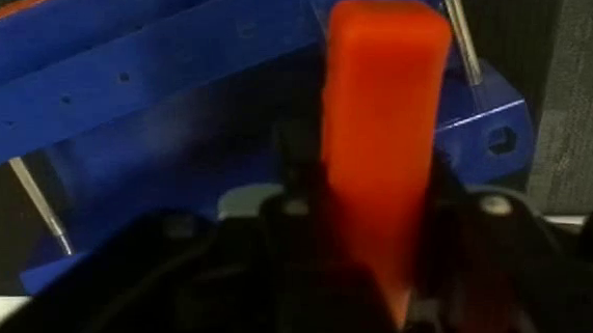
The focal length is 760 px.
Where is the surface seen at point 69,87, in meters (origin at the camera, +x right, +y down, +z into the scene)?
(-0.081, -0.028, 0.265)

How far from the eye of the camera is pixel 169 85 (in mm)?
268

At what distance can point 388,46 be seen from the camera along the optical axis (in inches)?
5.04

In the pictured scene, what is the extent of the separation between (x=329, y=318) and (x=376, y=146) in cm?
4.8

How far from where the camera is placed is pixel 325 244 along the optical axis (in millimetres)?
120

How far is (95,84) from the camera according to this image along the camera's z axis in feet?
0.87

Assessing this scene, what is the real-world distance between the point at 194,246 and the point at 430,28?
5.3 cm

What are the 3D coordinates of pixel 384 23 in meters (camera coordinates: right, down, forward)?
(0.014, -0.024, 0.128)

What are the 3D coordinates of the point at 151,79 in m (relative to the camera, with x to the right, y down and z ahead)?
(-0.052, -0.031, 0.267)

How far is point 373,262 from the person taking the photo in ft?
0.47

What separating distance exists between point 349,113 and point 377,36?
0.01 m

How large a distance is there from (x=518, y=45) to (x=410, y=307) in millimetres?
246

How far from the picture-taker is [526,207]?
13.5 cm

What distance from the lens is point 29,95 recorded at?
0.26m

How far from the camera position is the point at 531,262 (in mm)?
110

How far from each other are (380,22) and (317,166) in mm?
32

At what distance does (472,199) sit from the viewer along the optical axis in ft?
0.45
